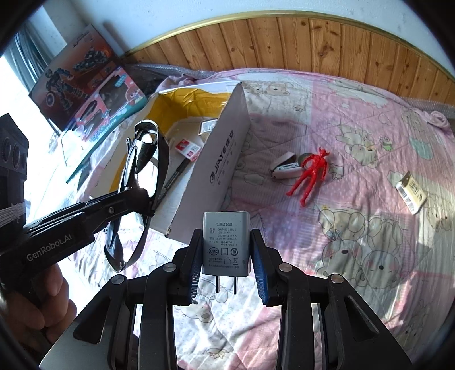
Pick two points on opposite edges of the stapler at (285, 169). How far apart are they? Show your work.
Physical size: about 4.5 cm
Opposite edges: (279, 156), (290, 178)
Size in the image = sqrt((290 - 279)^2 + (178 - 156)^2) = 25 px
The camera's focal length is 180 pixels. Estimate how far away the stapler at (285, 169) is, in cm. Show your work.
Depth = focal length * physical size / size in the image = 180 * 4.5 / 25 = 32.4 cm
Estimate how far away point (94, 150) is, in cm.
51.8
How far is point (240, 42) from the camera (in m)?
0.419
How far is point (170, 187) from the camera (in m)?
0.371
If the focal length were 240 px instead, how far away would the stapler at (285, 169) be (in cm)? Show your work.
Depth = focal length * physical size / size in the image = 240 * 4.5 / 25 = 43.2 cm
